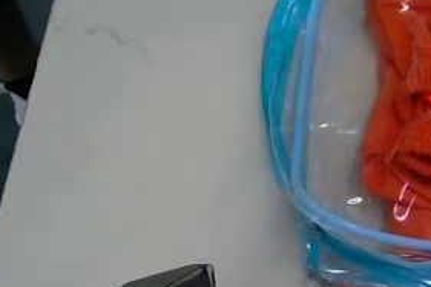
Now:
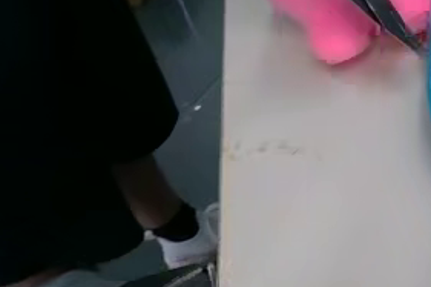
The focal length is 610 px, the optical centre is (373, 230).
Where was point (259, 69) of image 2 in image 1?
out of view
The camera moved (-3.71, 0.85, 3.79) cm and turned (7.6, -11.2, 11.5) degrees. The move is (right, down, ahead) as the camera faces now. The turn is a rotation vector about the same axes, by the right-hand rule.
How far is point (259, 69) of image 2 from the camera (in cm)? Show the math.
Match in image 1: out of view, so can't triangulate
Estimated depth ≈ 34.9 cm
